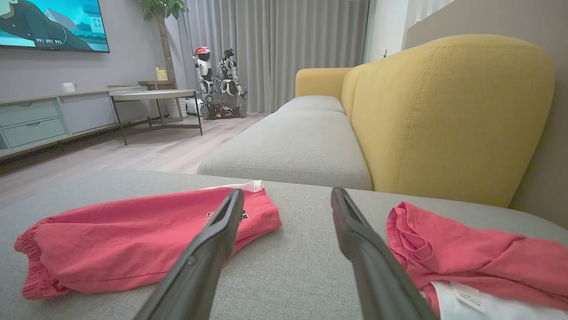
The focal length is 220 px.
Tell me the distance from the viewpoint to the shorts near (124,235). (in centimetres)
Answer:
~26.7 cm
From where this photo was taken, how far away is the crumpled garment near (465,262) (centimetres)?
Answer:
~21.0 cm
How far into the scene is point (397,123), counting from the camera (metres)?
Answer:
~0.530 m
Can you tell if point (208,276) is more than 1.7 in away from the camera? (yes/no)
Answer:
Yes
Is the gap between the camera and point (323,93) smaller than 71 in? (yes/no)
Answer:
No
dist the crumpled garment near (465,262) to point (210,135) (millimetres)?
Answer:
~2452 mm
